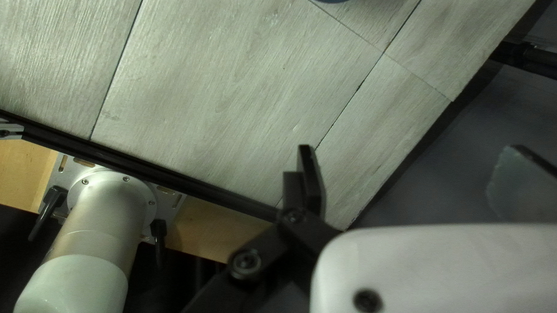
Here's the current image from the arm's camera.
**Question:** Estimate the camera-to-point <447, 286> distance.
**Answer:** About 6.8 cm

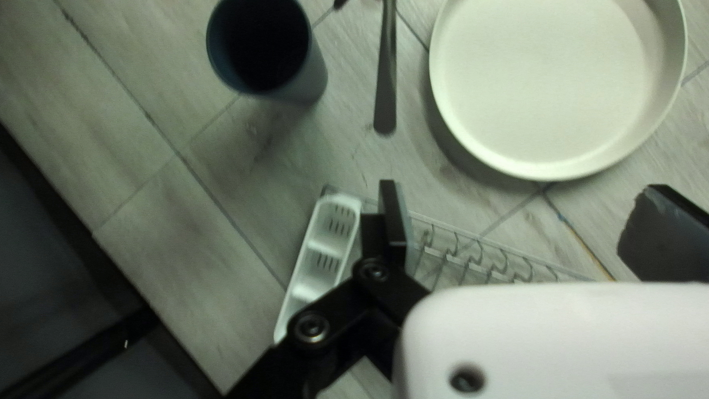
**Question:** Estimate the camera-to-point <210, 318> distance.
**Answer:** About 52.0 cm

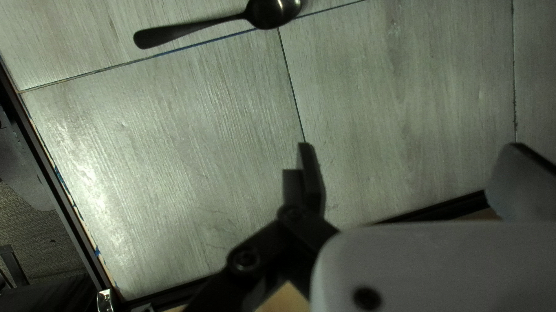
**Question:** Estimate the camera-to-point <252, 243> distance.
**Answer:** About 10.3 cm

